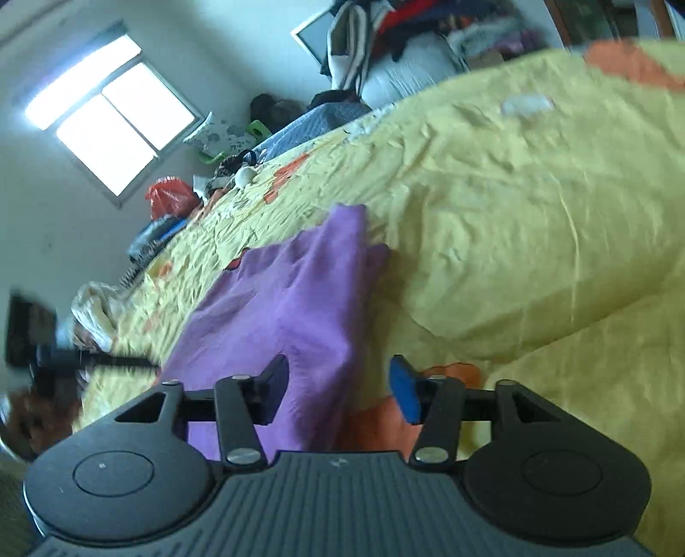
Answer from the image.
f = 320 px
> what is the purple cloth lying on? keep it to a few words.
a yellow patterned bedspread
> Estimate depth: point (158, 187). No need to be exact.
Roughly 1.5 m from the viewpoint.
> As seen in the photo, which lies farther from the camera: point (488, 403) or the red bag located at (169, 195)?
The red bag located at (169, 195) is further.
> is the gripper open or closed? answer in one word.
open
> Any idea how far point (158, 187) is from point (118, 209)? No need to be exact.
Around 0.7 m.
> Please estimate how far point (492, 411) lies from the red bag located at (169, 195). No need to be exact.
~1.8 m
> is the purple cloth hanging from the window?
no, it isn't
